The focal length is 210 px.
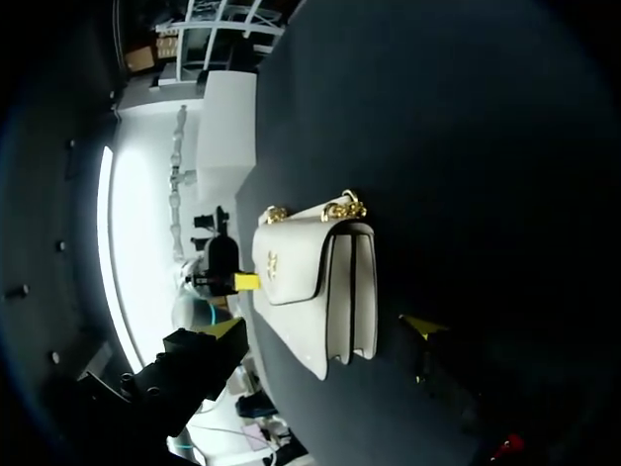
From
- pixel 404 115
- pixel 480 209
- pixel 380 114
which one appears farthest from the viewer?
pixel 380 114

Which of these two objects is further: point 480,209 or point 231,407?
point 231,407

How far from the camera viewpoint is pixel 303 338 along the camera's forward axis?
170 mm

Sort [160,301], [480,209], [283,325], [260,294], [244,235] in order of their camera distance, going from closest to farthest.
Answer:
[480,209] → [283,325] → [260,294] → [244,235] → [160,301]

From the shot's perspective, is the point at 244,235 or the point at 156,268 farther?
the point at 156,268

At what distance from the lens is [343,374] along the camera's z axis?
0.218 meters

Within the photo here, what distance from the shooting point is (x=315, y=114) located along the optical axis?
228 mm

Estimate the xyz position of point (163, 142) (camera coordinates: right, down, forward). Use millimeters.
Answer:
(-2182, -1345, 2325)

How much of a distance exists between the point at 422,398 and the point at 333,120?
28.2 centimetres

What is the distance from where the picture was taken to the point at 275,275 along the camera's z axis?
0.684ft

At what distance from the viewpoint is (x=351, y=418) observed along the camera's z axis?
20.5 cm

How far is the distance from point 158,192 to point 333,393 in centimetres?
307.4

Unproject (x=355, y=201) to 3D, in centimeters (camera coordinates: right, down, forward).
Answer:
(3.7, -2.6, 16.9)

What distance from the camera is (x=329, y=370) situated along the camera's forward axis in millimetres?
247

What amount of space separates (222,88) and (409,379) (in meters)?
0.661

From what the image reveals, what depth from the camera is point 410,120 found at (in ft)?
0.399

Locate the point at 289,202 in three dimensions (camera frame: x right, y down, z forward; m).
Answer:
(-0.032, -0.046, 0.311)

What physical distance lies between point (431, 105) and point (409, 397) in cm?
23.5

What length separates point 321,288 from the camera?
0.144m

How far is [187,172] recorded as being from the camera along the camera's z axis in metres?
1.787

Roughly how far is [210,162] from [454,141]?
0.459 m

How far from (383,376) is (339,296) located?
104 millimetres
